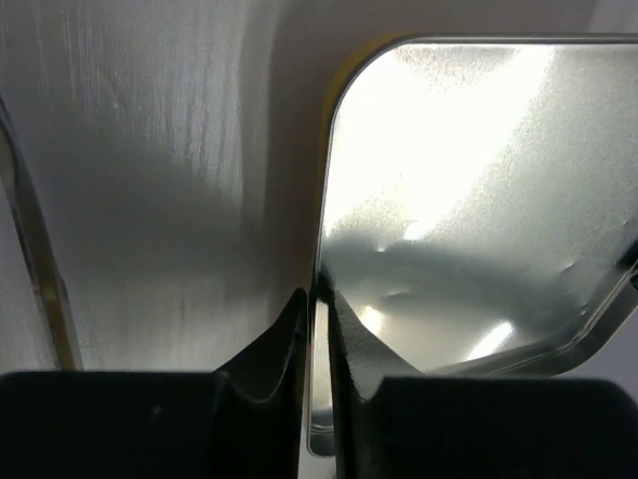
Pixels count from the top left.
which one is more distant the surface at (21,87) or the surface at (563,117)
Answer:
the surface at (563,117)
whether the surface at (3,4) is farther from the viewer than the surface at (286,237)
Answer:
no
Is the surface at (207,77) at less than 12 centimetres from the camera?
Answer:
yes
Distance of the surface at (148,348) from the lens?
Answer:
12.8 centimetres
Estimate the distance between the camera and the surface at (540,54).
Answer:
12.9 centimetres
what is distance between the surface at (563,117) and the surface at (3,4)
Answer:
15.8 centimetres
